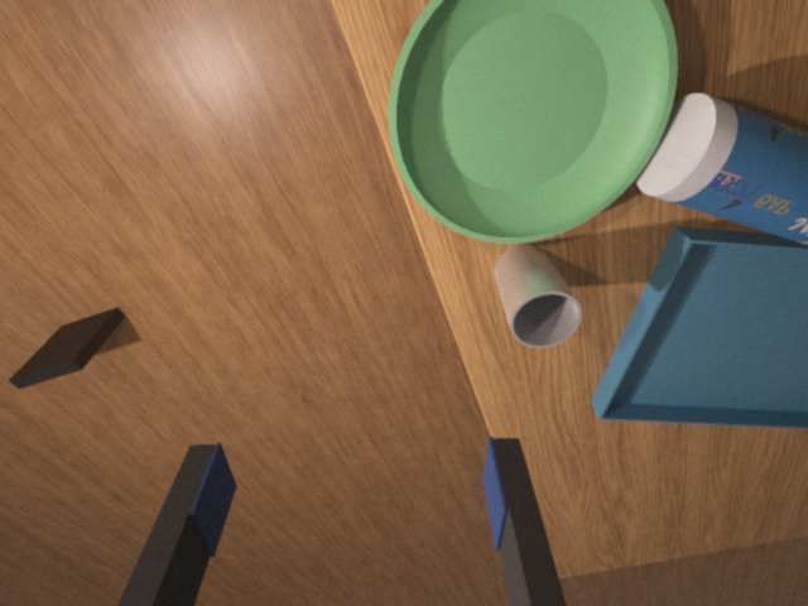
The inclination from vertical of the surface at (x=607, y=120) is 69°.
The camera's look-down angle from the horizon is 55°.
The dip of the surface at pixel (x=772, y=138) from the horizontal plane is 47°.
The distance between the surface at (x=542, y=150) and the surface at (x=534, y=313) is 12.4 centimetres.
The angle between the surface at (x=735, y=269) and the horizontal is 0°.
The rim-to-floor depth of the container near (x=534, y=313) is 6.5 centimetres.
